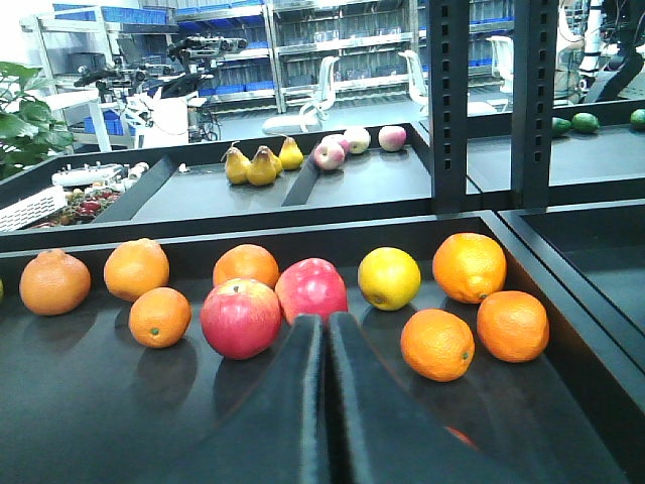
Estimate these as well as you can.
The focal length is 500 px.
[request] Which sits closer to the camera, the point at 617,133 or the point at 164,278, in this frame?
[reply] the point at 164,278
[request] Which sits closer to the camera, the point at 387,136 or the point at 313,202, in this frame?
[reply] the point at 313,202
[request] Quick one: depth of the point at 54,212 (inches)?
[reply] approximately 44 inches
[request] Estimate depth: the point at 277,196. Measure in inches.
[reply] approximately 47 inches
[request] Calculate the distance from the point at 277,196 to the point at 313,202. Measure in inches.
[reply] approximately 5 inches
